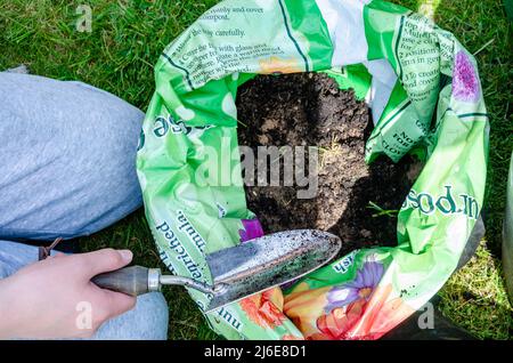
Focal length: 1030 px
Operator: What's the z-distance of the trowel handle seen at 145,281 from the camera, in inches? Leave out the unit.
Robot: 42.6
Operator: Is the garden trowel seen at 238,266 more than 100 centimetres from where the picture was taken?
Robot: yes
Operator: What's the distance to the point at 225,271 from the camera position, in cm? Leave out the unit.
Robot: 118.6
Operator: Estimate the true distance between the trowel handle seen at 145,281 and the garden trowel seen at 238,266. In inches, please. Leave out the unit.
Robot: 5.8
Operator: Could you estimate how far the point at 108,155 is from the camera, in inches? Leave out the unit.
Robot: 48.3
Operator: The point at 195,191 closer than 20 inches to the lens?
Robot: no
